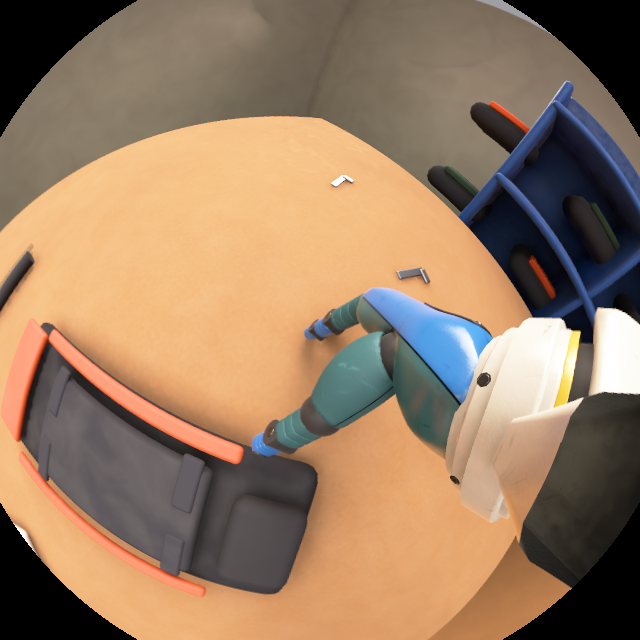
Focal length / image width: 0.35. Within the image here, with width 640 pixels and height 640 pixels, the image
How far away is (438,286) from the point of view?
0.321m

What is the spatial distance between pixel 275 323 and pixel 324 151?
19.00 inches

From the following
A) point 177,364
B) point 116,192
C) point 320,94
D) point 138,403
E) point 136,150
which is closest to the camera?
point 138,403

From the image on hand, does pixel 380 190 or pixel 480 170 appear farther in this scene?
pixel 480 170

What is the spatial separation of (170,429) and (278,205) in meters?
0.310

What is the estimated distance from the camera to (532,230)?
54.7cm

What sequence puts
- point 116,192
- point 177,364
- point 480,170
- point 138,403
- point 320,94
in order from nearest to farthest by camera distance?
point 138,403, point 177,364, point 116,192, point 480,170, point 320,94

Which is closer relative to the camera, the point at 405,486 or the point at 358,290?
the point at 405,486

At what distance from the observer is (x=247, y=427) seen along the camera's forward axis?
170 mm

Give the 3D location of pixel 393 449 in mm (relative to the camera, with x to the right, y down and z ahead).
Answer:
(76, 133, 193)

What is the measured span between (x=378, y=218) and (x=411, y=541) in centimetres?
47.8

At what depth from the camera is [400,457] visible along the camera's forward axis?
0.191m

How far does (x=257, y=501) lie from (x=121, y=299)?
24.0cm

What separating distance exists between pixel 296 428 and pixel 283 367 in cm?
10.5

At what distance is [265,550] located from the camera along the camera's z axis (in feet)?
0.284

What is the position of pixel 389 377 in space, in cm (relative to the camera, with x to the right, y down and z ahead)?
(2.7, 2.2, 8.2)

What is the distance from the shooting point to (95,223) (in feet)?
0.649

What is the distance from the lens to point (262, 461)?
5.45 inches

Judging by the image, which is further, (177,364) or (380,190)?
(380,190)

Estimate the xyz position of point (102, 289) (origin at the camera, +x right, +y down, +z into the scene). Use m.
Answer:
(-0.259, -0.036, 0.172)

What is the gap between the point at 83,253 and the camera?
17.6cm

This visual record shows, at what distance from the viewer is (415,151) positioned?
1536 millimetres

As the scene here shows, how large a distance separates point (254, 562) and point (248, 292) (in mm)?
243
